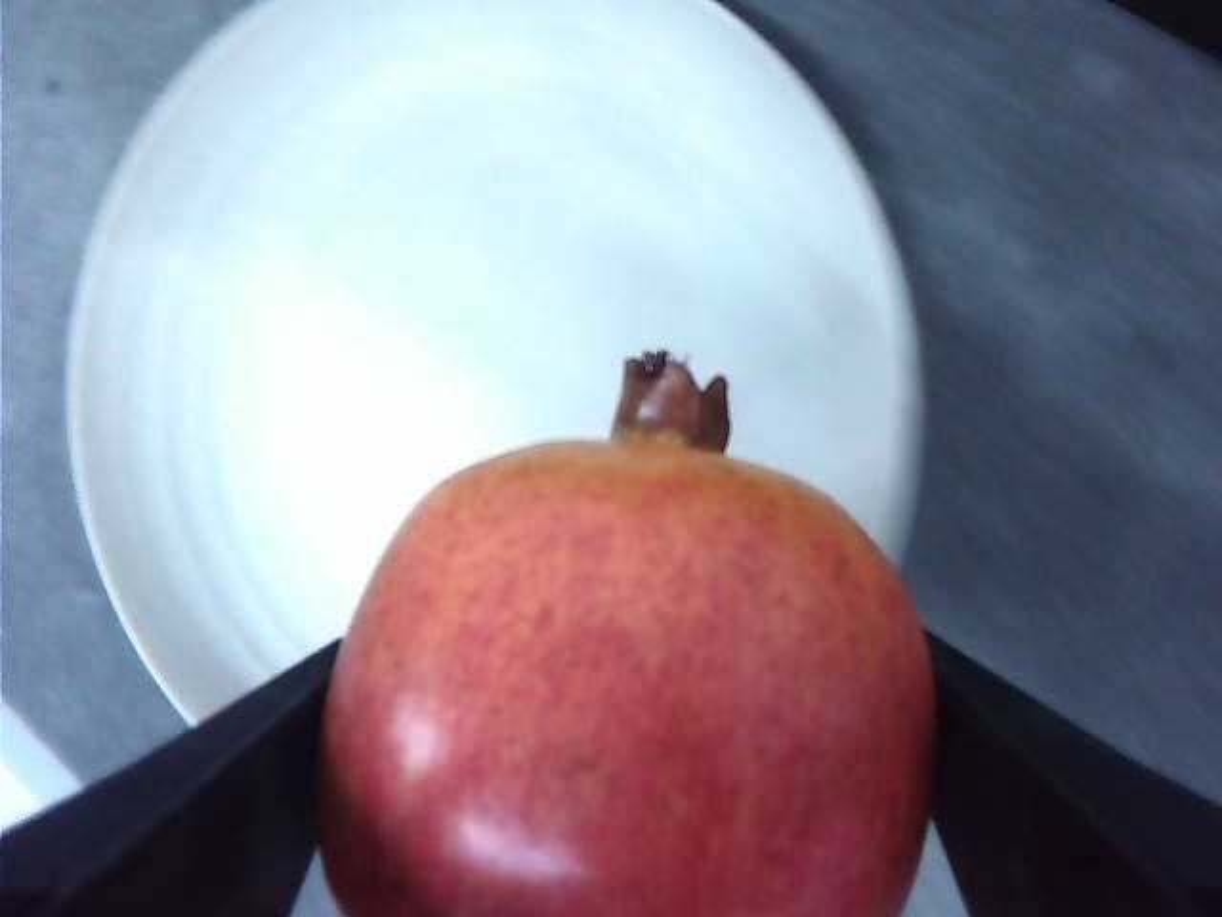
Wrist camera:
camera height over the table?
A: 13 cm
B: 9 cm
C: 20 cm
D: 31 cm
C: 20 cm
